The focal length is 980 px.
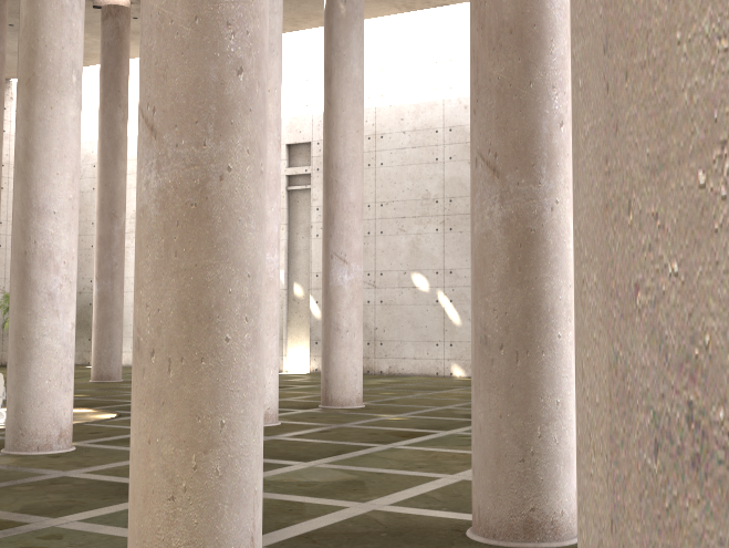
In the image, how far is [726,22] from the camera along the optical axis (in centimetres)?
112

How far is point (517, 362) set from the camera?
723 centimetres

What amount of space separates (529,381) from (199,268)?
9.02ft

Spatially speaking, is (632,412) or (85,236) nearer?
(632,412)

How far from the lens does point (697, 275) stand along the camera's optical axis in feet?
3.74

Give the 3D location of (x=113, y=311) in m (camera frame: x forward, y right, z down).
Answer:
(26.58, -6.74, 1.00)

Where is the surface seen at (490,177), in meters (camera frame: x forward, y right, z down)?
(7.39, 0.96, -0.73)

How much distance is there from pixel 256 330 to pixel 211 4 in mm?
1963

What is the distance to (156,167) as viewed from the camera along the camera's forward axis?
582 cm

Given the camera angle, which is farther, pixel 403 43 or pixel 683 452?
pixel 403 43

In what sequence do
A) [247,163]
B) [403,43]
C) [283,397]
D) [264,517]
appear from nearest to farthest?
[247,163] < [264,517] < [283,397] < [403,43]

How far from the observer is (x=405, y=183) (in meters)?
29.6

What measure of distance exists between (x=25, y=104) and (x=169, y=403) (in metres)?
7.93

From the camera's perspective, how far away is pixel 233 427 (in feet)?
19.0

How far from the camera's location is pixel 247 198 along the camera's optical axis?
5.90 metres

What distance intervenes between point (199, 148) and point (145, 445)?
1.75 metres

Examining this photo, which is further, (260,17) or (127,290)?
(127,290)

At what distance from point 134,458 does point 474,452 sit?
276cm

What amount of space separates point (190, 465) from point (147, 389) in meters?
0.51

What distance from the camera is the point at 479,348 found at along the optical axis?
24.4ft

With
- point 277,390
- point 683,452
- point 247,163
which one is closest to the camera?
point 683,452

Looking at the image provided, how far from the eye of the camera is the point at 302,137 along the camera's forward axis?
104 ft

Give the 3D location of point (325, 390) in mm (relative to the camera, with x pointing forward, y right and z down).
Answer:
(18670, -730, 2192)
